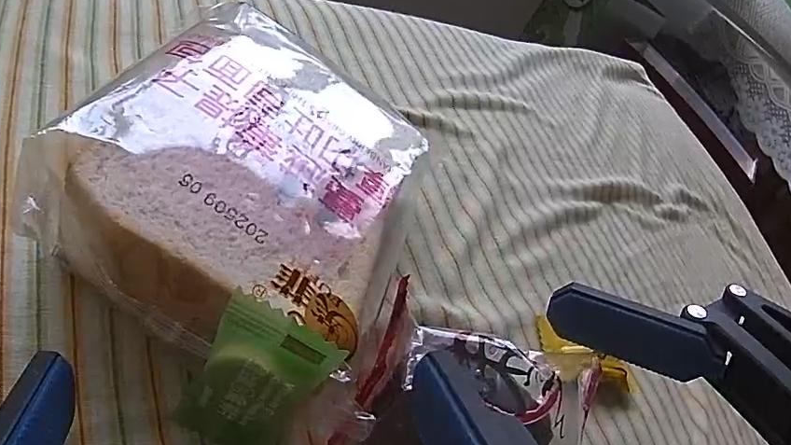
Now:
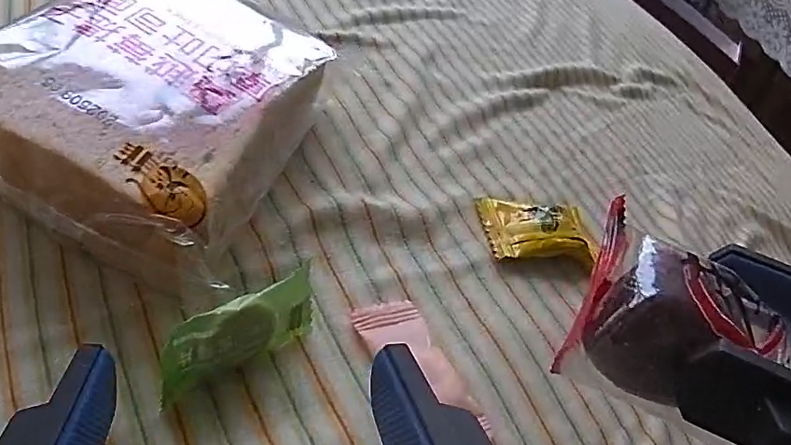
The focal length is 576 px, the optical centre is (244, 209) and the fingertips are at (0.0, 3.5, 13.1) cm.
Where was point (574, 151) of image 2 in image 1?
[619, 273]
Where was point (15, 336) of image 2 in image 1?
[92, 414]
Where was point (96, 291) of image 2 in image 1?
[182, 384]
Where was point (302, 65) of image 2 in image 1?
[409, 161]
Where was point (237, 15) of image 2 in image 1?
[348, 99]
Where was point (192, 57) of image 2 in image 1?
[317, 150]
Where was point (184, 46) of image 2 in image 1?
[306, 135]
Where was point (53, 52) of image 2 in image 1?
[181, 136]
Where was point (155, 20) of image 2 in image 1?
[273, 100]
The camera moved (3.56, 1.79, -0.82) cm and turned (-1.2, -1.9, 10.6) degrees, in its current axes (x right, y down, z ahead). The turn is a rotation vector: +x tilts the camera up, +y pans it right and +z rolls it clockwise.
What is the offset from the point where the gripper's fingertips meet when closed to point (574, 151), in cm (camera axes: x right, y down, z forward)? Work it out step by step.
Same point in image 1: (619, 273)
Lens distortion: too large to triangulate
Depth by eye ≈ 22.7 cm
Right of the camera ≈ 14.8 cm
Down from the camera ≈ -2.6 cm
From the fingertips = (right, down, depth) - fingertips = (14.8, -2.6, 22.7) - (0.0, 3.5, 13.1) = (14.8, -6.1, 9.6) cm
Between the fingers? no
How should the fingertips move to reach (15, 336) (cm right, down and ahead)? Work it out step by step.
Same point in image 1: (92, 414)
Lens distortion: too large to triangulate
Depth by eye ≈ 13.5 cm
Right of the camera ≈ -5.8 cm
Down from the camera ≈ 3.2 cm
From the fingertips = (right, down, depth) - fingertips = (-5.8, 3.2, 13.5) - (0.0, 3.5, 13.1) = (-5.8, -0.3, 0.4) cm
Between the fingers? no
